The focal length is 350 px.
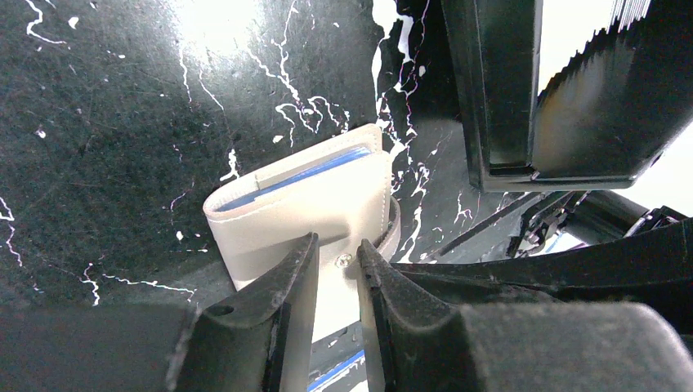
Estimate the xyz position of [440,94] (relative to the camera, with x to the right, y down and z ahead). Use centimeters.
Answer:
(4.8, -5.1, 17.1)

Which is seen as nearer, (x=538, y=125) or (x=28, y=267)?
(x=28, y=267)

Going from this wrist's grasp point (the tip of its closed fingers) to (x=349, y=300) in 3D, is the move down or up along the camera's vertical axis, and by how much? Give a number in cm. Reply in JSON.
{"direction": "down", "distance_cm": 3.5}

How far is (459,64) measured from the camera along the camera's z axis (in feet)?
0.412

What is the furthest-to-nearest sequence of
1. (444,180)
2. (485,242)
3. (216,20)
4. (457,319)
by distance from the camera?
(485,242) > (444,180) > (216,20) > (457,319)

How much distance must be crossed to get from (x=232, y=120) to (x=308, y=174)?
34 mm

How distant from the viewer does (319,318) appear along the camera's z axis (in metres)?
0.180

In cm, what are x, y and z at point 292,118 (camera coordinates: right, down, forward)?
(-1.7, -3.0, 13.0)

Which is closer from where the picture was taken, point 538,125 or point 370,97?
point 370,97

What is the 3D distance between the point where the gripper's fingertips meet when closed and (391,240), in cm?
3.4

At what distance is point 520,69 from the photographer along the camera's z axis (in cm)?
12.4

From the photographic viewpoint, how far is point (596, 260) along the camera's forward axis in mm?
120

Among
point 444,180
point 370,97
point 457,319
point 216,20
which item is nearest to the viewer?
point 457,319

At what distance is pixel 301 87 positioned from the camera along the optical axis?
0.126 metres

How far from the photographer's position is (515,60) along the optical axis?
0.122 m

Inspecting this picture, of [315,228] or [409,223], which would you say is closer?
[315,228]

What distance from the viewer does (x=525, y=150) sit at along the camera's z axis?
15.8cm

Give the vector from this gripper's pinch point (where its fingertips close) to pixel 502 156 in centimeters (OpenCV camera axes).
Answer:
(7.7, -3.8, 1.3)

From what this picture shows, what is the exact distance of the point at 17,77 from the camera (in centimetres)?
8.1

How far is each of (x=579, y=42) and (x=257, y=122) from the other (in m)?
0.174

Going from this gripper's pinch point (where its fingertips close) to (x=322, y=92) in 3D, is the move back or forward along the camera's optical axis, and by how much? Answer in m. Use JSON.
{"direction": "back", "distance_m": 0.018}

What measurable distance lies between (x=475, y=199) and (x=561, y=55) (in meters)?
0.109

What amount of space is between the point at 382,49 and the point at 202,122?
0.074 m

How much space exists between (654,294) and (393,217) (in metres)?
0.098

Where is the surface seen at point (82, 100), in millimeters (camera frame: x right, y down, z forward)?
(-67, -26, 90)

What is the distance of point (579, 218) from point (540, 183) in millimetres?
265

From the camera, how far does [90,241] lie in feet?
0.365
